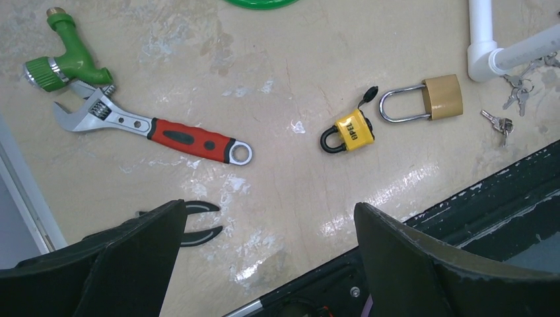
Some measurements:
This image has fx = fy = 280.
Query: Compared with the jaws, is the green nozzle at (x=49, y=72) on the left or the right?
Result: Left.
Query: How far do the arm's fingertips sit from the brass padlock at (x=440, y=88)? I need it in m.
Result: 0.340 m.
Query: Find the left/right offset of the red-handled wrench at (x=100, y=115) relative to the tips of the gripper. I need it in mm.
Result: Left: 225 mm.
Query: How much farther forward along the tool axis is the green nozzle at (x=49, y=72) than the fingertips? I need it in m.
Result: 0.219 m.
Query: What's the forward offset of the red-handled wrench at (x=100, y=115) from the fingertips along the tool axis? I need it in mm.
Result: 200 mm.
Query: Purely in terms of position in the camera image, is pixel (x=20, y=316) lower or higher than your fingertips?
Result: Lower.
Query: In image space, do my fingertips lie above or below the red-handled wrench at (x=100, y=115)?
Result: Below.
